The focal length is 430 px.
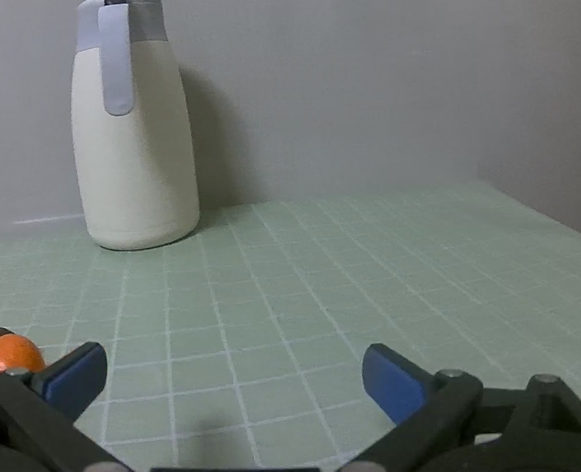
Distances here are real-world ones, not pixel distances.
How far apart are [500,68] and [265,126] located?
41.2 cm

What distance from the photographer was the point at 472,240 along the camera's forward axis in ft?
1.42

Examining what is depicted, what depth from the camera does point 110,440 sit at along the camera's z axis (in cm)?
19.0

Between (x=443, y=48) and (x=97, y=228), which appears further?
(x=443, y=48)

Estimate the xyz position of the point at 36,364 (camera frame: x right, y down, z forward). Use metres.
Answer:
(-0.139, 0.071, 0.204)

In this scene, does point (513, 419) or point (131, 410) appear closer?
point (513, 419)

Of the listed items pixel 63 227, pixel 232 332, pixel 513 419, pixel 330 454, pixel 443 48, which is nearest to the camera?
pixel 513 419

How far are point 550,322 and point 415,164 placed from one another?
0.40 meters

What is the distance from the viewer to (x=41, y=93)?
475mm

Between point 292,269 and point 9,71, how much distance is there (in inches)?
17.44

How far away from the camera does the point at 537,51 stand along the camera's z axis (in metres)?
0.64

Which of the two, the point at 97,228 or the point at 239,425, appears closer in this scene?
the point at 239,425

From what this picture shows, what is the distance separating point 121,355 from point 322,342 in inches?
5.18

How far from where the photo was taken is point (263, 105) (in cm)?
55.4

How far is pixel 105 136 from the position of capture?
1.273 ft

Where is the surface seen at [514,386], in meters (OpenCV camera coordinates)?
(0.131, 0.084, 0.216)

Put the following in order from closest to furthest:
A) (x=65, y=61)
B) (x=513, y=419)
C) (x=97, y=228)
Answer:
(x=513, y=419), (x=97, y=228), (x=65, y=61)

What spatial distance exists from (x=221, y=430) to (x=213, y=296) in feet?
0.48

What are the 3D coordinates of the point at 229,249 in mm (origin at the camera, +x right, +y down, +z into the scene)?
(-61, 13, 433)

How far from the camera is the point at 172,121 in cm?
41.8

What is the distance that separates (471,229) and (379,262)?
145mm

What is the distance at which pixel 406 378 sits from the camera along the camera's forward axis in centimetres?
10.6

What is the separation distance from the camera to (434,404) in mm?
80
